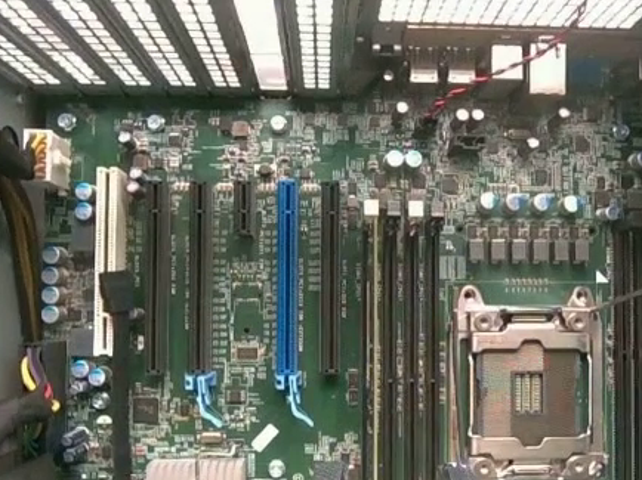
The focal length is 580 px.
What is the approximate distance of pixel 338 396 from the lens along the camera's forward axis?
0.905 feet

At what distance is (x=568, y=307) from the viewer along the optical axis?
0.277 m

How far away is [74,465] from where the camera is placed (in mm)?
274

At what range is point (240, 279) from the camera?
0.282 metres

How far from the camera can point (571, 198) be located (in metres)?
0.277

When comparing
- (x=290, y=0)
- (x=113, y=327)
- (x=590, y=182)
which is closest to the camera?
(x=290, y=0)

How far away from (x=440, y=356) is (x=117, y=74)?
0.641 ft

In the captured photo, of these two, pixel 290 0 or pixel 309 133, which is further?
pixel 309 133

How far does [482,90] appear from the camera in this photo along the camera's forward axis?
0.914 feet

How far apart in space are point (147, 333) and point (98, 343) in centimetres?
2.1

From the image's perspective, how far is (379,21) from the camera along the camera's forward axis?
0.255 m

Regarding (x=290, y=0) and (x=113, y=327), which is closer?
(x=290, y=0)

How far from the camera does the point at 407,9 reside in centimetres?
24.5

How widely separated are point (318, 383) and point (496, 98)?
0.538 feet

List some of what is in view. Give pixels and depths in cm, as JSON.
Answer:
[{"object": "thin green ram stick", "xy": [373, 361], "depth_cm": 27.0}, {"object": "empty processor socket", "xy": [527, 387], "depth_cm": 27.2}]

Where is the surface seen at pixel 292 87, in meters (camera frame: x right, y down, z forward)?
(-0.013, -0.071, 0.278)

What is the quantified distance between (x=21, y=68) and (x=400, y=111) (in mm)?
166

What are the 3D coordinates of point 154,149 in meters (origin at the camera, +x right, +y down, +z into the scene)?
(-0.080, -0.043, 0.289)
